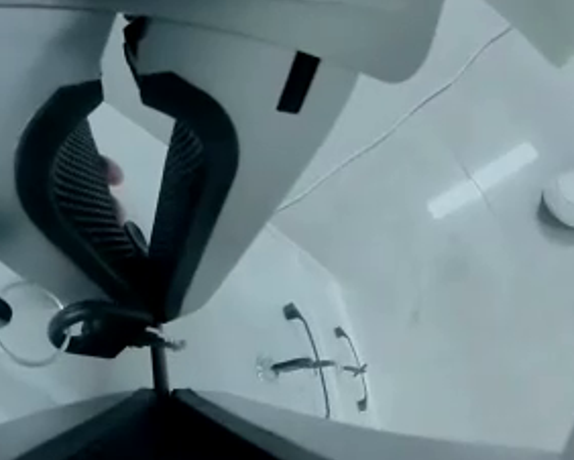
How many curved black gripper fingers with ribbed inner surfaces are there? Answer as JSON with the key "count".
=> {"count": 2}
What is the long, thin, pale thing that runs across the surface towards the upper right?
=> It looks like a thin cord or cable.
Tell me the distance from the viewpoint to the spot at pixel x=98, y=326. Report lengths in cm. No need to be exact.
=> 7 centimetres
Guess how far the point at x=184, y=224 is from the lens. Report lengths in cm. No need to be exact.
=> 10 centimetres
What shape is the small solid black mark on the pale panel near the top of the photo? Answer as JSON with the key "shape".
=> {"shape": "rectangle"}
